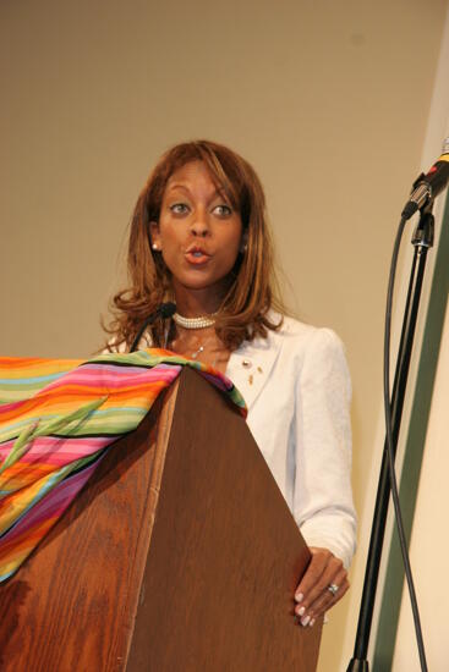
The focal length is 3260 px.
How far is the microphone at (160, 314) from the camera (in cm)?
413.9
